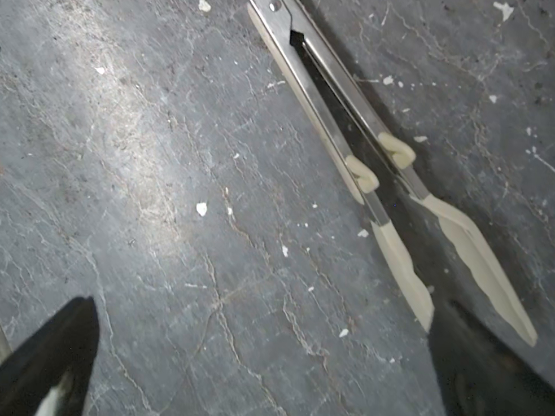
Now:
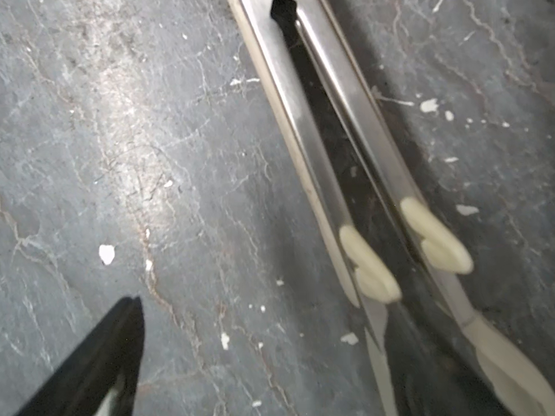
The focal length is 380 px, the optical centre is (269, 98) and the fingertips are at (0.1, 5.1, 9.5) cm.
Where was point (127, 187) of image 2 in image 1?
[210, 162]
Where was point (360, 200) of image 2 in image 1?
[356, 145]
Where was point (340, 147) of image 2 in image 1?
[340, 114]
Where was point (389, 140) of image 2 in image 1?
[367, 104]
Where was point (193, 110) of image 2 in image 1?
[247, 106]
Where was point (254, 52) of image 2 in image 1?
[283, 65]
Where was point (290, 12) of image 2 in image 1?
[299, 39]
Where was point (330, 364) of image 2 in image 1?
[353, 253]
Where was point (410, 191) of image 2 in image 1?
[383, 130]
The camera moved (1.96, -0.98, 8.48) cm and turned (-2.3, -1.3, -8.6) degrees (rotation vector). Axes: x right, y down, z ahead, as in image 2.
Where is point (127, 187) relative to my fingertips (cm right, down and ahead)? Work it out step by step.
Same point in image 1: (210, 162)
Lens distortion: small
Corrected for the turn = (210, 162) rotated by (2.3, 1.3, 8.6) degrees = (211, 137)
Disparity in x = 211 − 127 = 84 px
Pixels from centre = 211 − 269 = -58 px
Depth = (focal length × move right − pixels from centre × move ahead) / disparity = (380 × 1.96 − (-58) × 8.48) / 84 = (744.8 − (-491.84)) / 84 = 1236.64 / 84 = 14.7 cm
Right of the camera ≈ -5.5 cm
Down from the camera ≈ 3.2 cm
Offset = (right, down, depth) − fingertips = (-5.5, 3.2, 14.7) − (0.1, 5.1, 9.5) = (-5.6, -1.9, 5.2) cm
Would the fingertips close on that exact spot? no
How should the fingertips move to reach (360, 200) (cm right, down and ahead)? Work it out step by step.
Same point in image 1: (356, 145)
Lens distortion: small
Corrected for the turn = (356, 145) rotated by (2.3, 1.3, 8.6) degrees = (358, 143)
Disparity in y = 143 − 200 = -57 px
Pixels from centre = 143 − 98 = 45 px
Depth = (focal length × move down − pixels from centre × move ahead) / disparity = (380 × (-0.98) − 45 × 8.48) / (-57) = (-372.4 − 381.6) / (-57) = -754 / (-57) = 13.2 cm
Right of the camera ≈ 3.2 cm
Down from the camera ≈ 3.3 cm
Offset = (right, down, depth) − fingertips = (3.2, 3.3, 13.2) − (0.1, 5.1, 9.5) = (3.1, -1.8, 3.7) cm
Would the fingertips close on that exact spot? no
